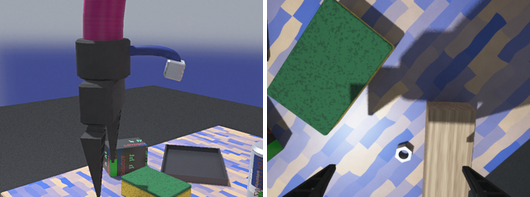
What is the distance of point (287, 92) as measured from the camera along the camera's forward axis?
7.66 inches

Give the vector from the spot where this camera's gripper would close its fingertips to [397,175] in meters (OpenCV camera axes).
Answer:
(-0.001, 0.033, 0.074)

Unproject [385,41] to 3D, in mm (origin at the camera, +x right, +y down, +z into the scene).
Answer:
(-11, -47, 181)

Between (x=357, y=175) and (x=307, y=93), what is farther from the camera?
(x=357, y=175)

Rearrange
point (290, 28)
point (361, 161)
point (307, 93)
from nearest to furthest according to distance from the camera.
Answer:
point (307, 93)
point (290, 28)
point (361, 161)

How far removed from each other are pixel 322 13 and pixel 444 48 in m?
0.114

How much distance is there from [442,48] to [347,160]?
0.156m

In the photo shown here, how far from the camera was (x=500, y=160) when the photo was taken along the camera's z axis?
0.234 m

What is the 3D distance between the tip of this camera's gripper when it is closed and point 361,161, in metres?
0.085

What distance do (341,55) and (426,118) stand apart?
0.098m

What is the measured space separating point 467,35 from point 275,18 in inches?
7.33

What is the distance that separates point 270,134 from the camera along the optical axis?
237mm

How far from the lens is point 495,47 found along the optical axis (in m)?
0.209

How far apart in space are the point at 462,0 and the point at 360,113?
0.149 metres

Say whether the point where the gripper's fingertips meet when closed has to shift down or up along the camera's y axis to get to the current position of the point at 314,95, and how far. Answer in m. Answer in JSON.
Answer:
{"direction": "up", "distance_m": 0.056}

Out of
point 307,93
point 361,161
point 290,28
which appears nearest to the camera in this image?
point 307,93

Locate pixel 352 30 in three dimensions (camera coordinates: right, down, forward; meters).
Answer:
(-0.038, -0.056, 0.180)

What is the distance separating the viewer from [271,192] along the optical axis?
0.847 ft

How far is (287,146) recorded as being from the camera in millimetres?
244

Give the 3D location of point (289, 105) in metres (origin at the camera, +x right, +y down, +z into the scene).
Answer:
(-0.098, 0.006, 0.197)

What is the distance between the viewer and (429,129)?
0.197m

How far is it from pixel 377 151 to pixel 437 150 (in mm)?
71

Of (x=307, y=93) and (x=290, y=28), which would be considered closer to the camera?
(x=307, y=93)

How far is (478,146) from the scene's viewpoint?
23.2 cm

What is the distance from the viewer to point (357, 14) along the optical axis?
20.9 cm
